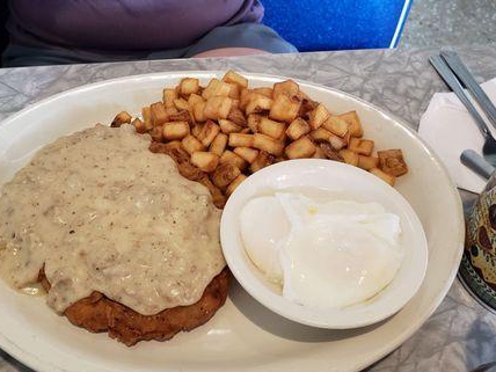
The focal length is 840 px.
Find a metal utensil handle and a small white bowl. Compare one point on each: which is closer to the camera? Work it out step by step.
Metal utensil handle: at (478, 94), depth ≈ 65.2 cm
Small white bowl: at (342, 189), depth ≈ 55.0 cm
Comparison: 55.0 < 65.2
Closer: small white bowl
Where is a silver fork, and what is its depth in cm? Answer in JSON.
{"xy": [457, 88], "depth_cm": 67.0}
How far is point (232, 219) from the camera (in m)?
0.53
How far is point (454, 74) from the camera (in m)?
0.69
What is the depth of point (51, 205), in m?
0.54
